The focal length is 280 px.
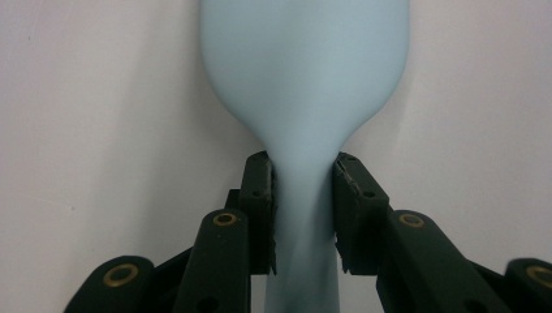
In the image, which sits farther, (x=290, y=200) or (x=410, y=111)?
(x=410, y=111)

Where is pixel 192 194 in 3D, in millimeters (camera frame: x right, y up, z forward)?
(-38, -18, 128)

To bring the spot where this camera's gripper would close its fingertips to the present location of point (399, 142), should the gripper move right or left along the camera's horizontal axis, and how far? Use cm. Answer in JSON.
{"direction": "right", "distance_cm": 4.3}

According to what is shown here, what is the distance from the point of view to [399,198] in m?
0.120

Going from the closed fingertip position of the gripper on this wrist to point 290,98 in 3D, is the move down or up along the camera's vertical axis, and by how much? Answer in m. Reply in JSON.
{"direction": "up", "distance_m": 0.022}

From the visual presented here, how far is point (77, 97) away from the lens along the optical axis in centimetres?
13.7

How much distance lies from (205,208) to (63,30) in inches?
4.53

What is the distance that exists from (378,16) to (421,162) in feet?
0.231

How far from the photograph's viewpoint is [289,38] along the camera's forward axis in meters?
0.074

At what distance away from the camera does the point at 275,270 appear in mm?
80

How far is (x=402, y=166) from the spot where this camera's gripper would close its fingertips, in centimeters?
4.5

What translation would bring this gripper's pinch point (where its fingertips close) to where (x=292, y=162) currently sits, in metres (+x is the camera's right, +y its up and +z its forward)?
(-0.006, 0.005, -0.033)

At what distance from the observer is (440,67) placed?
0.123m

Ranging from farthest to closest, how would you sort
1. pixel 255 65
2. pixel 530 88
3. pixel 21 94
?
1. pixel 21 94
2. pixel 530 88
3. pixel 255 65

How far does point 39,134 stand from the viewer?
0.137 meters

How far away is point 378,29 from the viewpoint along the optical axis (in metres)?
0.075

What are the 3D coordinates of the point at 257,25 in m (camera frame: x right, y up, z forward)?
(-0.005, 0.035, 0.075)

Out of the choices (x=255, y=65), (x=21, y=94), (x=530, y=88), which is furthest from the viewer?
(x=21, y=94)

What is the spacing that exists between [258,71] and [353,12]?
1.14 inches

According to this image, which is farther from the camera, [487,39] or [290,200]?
[487,39]

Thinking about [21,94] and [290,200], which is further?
[21,94]

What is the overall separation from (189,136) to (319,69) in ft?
0.253

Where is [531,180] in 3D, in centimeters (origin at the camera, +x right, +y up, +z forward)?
(10.7, -1.0, 11.6)

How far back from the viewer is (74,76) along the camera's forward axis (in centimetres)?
13.8

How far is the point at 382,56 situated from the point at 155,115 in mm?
103

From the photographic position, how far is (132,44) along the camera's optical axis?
136 mm

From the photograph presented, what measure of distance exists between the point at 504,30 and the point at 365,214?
0.117 metres
